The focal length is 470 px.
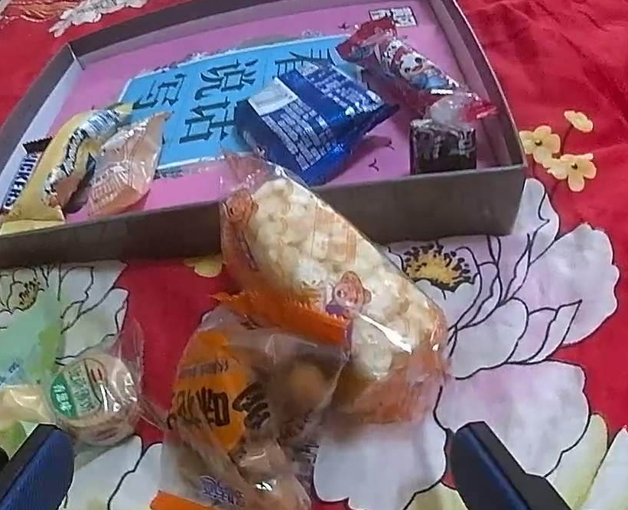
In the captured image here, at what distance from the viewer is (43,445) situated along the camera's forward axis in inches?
3.43

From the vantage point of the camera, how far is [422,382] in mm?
132

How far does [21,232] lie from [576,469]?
24.5cm

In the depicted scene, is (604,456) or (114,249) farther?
(114,249)

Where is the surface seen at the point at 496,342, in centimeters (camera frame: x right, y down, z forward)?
(6.5, 2.9, 15.4)

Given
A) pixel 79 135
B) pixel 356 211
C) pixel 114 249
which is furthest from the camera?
pixel 79 135

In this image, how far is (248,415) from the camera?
0.124m

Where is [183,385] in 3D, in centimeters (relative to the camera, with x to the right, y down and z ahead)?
(-4.0, 4.0, 13.7)

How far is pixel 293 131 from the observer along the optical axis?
0.203 meters

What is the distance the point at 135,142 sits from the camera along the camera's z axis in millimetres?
229

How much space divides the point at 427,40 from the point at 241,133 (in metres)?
0.134

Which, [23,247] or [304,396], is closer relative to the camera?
[304,396]

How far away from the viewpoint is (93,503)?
0.457 feet

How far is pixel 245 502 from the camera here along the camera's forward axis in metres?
0.127

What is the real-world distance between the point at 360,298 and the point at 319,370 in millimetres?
23

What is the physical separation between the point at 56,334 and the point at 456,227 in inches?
7.11

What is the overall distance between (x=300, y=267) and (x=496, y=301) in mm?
78

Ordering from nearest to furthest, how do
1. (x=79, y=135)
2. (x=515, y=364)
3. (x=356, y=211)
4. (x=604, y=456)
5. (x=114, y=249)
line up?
(x=604, y=456), (x=515, y=364), (x=356, y=211), (x=114, y=249), (x=79, y=135)

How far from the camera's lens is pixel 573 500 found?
111 mm

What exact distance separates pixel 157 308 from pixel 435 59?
206mm

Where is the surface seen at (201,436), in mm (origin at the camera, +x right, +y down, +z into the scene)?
(-33, 54, 129)

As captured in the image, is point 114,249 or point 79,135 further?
point 79,135

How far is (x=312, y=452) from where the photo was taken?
0.462 feet
